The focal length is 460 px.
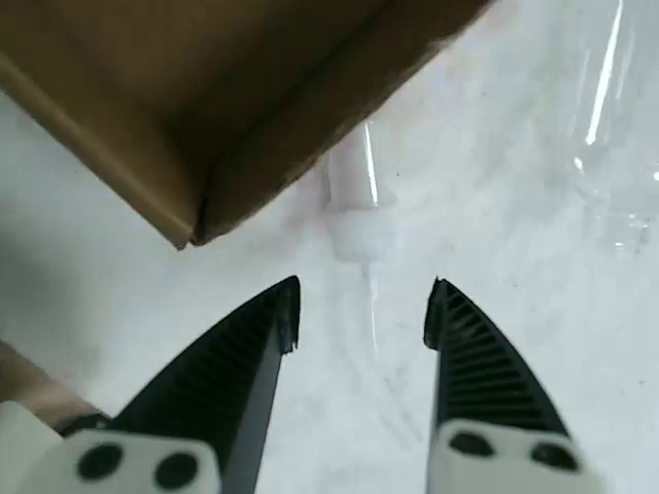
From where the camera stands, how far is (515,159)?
0.165 meters

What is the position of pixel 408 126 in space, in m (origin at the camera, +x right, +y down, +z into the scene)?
(0.023, -0.040, 0.152)

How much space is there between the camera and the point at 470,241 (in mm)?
171

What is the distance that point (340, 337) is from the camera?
0.559ft

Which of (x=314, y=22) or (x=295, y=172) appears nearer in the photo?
(x=295, y=172)

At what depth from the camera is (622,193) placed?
181mm

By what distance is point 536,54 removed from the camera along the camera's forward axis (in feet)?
0.509

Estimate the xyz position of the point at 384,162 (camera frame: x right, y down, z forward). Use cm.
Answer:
(1.5, -2.8, 15.4)

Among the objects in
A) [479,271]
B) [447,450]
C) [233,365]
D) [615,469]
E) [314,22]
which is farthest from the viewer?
[615,469]

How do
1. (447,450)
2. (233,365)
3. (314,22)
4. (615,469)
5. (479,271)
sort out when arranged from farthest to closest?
(615,469) > (479,271) > (314,22) > (233,365) > (447,450)

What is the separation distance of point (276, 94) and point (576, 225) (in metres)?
0.123

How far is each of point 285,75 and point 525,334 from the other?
13.7 cm

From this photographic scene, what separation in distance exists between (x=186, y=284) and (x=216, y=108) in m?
0.056

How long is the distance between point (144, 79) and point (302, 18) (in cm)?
4.8

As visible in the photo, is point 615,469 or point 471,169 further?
point 615,469

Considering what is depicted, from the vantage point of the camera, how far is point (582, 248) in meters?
0.184

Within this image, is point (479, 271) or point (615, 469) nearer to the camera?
point (479, 271)

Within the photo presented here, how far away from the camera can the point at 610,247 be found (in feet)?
0.614

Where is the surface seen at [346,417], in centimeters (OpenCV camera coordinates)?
(0.3, 6.6, 18.0)

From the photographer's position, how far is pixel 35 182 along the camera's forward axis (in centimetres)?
12.9

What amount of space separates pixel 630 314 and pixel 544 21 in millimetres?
128

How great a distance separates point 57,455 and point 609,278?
0.197m

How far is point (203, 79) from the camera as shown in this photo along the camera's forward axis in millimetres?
134
